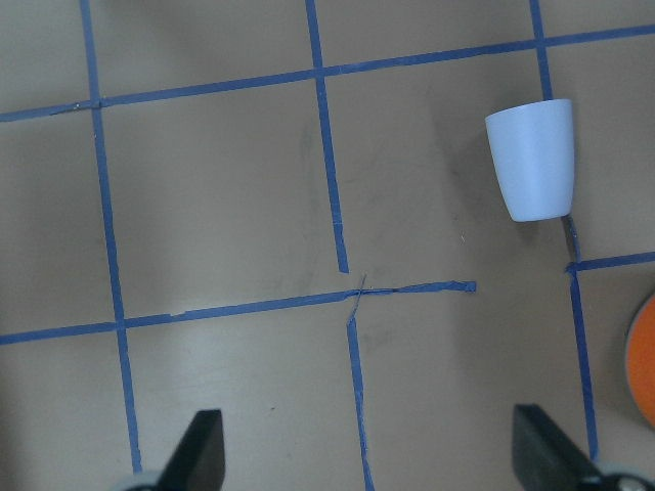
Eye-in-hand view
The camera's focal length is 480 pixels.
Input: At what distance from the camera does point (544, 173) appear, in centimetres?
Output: 43.8 centimetres
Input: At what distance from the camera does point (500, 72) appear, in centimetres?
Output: 50.3 centimetres
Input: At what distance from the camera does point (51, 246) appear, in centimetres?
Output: 50.9 centimetres
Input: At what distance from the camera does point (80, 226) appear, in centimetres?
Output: 50.9 centimetres
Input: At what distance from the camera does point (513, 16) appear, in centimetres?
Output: 50.3 centimetres
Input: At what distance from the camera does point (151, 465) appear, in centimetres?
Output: 50.5 centimetres
